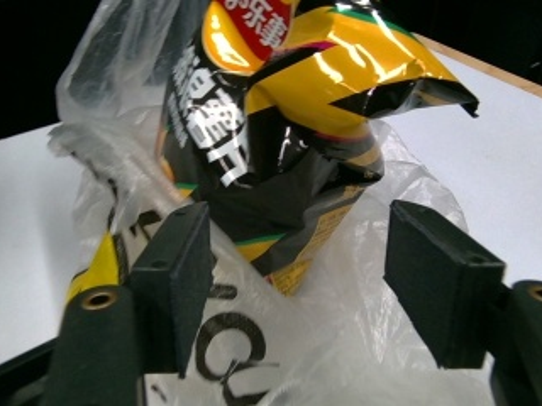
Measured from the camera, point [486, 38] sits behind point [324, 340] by 1133 millimeters.
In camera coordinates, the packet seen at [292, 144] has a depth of 133 millimeters.
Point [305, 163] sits 135 millimeters from the camera.
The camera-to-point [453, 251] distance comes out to 74 millimeters.
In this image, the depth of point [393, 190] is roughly 272 millimeters.
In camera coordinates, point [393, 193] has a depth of 270 millimeters.
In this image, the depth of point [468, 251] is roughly 74 millimeters.
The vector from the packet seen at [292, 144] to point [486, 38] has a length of 1548 millimeters.
